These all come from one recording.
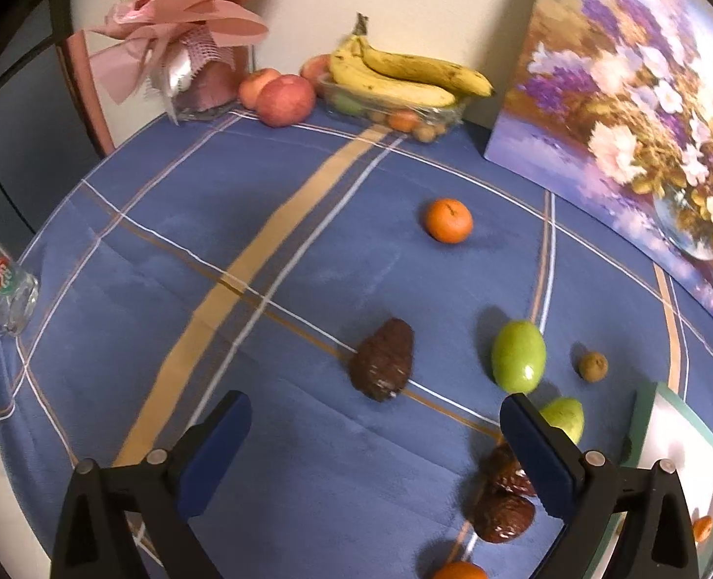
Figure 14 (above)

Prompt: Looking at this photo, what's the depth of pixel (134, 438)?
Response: approximately 15 centimeters

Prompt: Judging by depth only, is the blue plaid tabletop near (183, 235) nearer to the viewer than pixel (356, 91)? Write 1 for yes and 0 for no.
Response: 1

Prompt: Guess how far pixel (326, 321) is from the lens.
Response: approximately 21 centimeters

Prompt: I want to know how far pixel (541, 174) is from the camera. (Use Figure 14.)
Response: approximately 30 centimeters

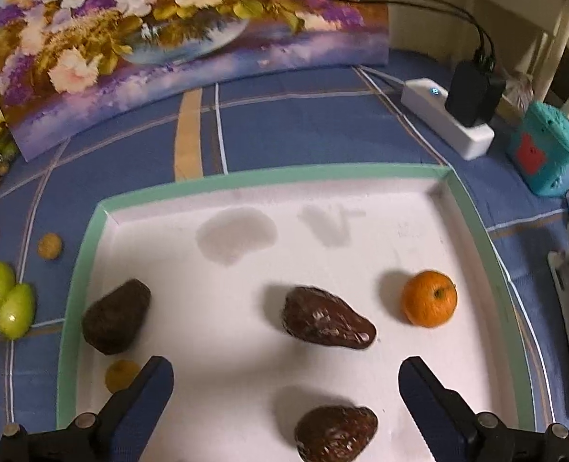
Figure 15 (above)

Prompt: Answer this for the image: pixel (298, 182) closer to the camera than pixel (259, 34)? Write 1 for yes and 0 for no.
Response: 1

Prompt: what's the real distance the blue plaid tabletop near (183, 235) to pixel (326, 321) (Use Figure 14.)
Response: approximately 16 centimeters

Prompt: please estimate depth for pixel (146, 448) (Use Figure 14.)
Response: approximately 15 centimeters

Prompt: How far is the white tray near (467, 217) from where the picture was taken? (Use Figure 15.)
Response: approximately 19 centimeters

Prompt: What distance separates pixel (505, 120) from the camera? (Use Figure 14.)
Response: approximately 28 centimeters

